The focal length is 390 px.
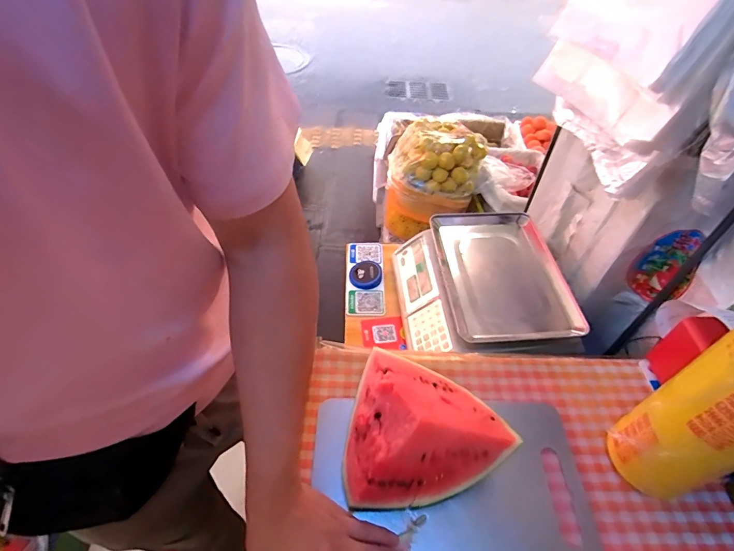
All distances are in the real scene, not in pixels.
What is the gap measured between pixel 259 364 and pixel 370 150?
95.99 inches

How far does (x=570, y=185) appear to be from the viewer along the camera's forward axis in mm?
811

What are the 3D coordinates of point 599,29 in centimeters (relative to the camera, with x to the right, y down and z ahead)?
(32.7, -34.6, 55.4)

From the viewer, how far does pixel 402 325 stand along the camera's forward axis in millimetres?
847

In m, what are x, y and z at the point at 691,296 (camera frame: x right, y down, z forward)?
(0.534, 0.035, 0.649)

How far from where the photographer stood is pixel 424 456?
1.377ft

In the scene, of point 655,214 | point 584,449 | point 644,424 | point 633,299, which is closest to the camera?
point 644,424

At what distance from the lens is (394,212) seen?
54.75 inches

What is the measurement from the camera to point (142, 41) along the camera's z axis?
0.605ft

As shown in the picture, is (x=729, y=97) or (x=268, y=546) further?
(x=729, y=97)

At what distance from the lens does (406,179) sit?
4.235 feet

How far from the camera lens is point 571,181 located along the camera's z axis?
806 mm

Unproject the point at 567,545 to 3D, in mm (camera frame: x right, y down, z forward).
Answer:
(228, 307, 449)

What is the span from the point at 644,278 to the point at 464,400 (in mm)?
489

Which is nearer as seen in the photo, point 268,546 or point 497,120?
point 268,546

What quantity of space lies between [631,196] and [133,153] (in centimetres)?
67.0

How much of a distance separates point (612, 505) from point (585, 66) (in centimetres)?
61.6

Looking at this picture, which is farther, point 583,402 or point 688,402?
point 583,402

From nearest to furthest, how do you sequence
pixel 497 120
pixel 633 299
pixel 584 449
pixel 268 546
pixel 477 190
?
1. pixel 268 546
2. pixel 584 449
3. pixel 633 299
4. pixel 477 190
5. pixel 497 120

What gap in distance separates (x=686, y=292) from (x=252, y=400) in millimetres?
713

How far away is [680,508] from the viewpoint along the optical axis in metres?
0.479

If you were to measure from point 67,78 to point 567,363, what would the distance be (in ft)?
2.180

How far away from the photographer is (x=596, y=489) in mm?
492
